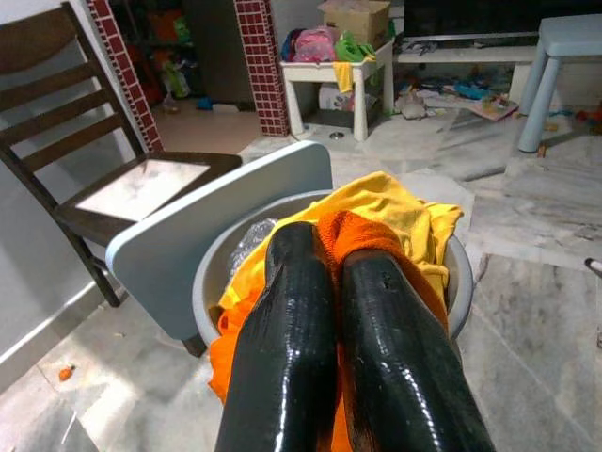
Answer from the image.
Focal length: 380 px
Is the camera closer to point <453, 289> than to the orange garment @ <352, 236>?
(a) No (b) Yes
a
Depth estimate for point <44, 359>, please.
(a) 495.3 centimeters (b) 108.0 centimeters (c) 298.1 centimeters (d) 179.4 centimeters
b
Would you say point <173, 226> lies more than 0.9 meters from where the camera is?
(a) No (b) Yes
a
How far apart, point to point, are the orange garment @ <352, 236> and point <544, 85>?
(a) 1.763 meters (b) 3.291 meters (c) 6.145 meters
a
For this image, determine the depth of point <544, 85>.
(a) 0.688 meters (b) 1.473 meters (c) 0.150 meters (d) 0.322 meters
b
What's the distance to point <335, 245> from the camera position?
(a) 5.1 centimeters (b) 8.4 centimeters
b
